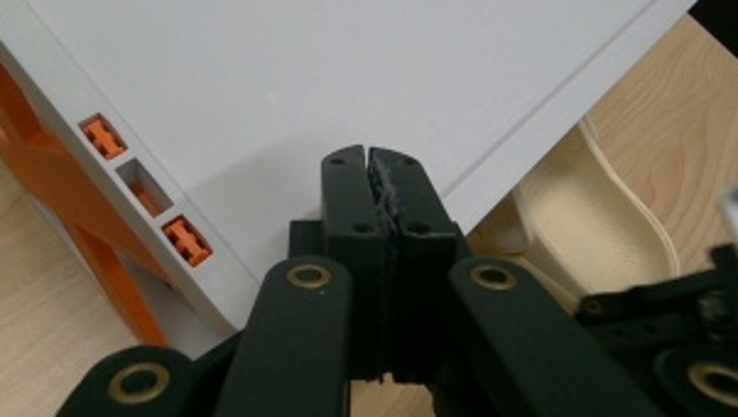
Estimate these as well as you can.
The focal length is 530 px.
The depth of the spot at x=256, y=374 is 5.6 centimetres.
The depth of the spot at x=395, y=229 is 8.4 centimetres.
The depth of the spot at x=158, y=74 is 10.7 centimetres.
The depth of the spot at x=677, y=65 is 47.8 centimetres.
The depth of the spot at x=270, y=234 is 10.3 centimetres.
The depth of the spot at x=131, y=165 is 9.7 centimetres.
